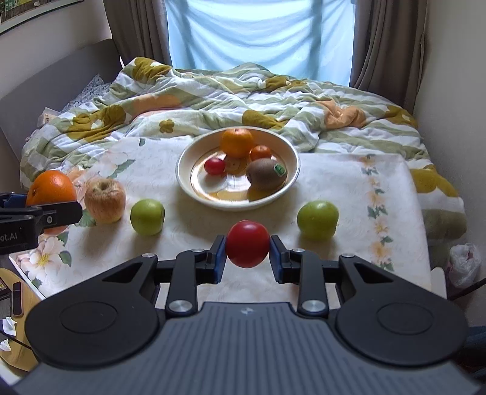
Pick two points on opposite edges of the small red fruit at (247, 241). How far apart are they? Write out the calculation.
Actual size ≈ 2.9 cm
Edge pixels: (246, 268), (249, 220)
Size in pixels = √((249 − 246)² + (268 − 220)²) = 48 px
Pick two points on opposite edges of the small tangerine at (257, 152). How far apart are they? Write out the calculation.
Actual size ≈ 3.4 cm
Edge pixels: (250, 154), (270, 151)
Size in pixels = √((270 − 250)² + (154 − 151)²) = 20 px
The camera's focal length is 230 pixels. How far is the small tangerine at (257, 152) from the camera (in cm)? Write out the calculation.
Depth = focal length × actual size / size in pixels = 230 × 3.4 / 20 = 39.1 cm
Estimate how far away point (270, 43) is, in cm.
128.1
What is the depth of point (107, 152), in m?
0.45
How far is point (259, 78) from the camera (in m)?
1.09
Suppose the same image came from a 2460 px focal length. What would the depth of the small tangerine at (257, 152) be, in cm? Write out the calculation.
Depth = focal length × actual size / size in pixels = 2460 × 3.4 / 20 = 418.2 cm
